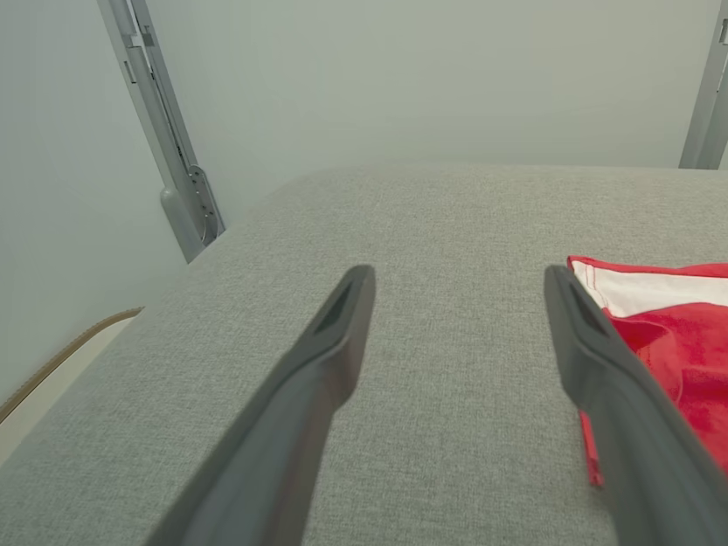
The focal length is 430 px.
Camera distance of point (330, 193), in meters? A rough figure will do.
~0.47 meters.
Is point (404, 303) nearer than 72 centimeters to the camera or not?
Yes.
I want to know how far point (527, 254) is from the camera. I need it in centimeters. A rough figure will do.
~31 centimeters.
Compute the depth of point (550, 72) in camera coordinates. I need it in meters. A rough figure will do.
~0.66 meters.
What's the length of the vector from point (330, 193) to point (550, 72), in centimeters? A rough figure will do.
~46 centimeters.
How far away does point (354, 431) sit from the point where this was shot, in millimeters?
~229 millimeters.
